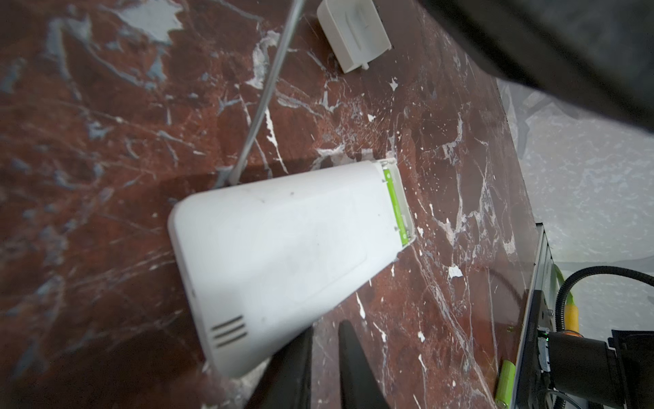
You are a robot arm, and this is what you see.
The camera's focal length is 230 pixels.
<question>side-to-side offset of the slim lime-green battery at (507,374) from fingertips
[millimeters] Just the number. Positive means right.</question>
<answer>+181</answer>
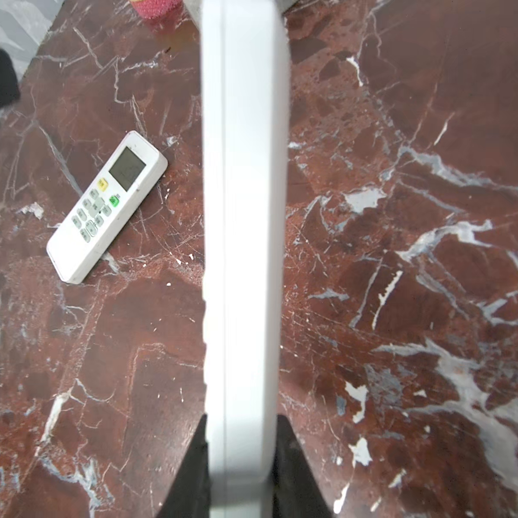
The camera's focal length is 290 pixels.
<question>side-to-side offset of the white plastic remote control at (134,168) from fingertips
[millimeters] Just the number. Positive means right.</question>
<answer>-86</answer>
